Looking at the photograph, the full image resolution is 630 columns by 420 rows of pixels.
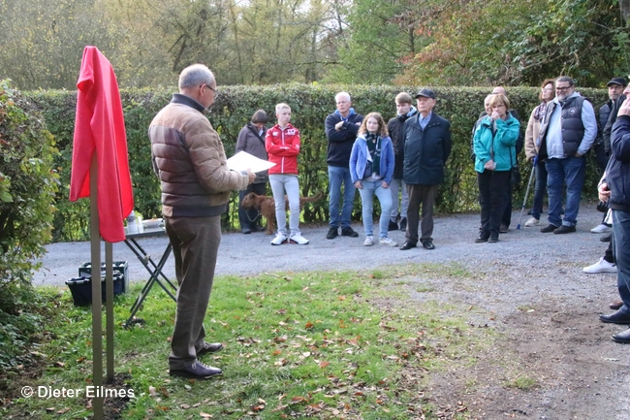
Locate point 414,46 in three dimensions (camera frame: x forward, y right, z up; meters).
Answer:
(26.53, 4.34, 7.15)

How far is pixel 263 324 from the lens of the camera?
580 cm

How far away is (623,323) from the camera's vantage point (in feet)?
18.6

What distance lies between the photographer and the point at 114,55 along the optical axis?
20.3 meters

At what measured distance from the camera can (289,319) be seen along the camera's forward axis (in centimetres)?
594

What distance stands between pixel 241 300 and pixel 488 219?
4688mm

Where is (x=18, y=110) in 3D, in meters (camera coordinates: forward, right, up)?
(5.46, -2.66, 0.90)

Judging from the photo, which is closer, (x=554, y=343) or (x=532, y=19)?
(x=554, y=343)

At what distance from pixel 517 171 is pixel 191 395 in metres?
7.91

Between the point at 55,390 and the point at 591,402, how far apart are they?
383 centimetres

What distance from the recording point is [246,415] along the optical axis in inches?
160

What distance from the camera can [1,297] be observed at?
18.5 ft

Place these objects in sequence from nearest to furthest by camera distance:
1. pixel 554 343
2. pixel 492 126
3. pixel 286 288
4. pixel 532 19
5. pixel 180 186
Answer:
pixel 180 186 < pixel 554 343 < pixel 286 288 < pixel 492 126 < pixel 532 19

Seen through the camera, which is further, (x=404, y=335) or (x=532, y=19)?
(x=532, y=19)

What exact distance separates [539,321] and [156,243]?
666cm

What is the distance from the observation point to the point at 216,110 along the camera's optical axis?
11094mm

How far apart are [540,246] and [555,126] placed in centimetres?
220

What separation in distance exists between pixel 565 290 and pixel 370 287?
2.17 metres

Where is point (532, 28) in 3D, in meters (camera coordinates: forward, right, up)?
(16.31, 5.84, 4.87)

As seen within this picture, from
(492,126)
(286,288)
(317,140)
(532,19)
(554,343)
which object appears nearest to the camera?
(554,343)

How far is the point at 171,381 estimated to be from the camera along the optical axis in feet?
14.9

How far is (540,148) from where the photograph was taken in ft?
33.2
